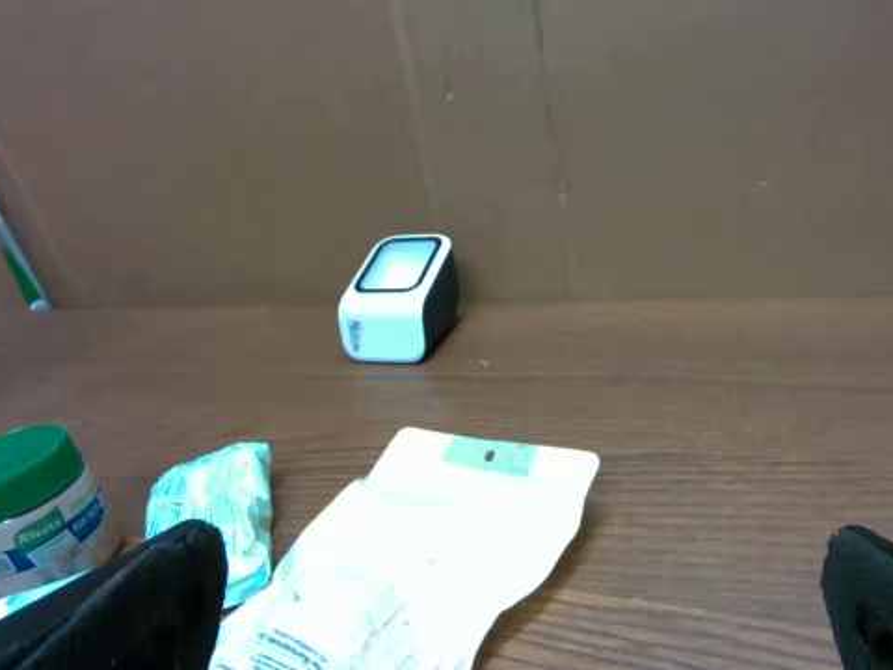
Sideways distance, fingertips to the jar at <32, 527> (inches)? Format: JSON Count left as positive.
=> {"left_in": 10.9}
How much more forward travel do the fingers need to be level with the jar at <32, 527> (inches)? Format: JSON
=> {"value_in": 7.1}
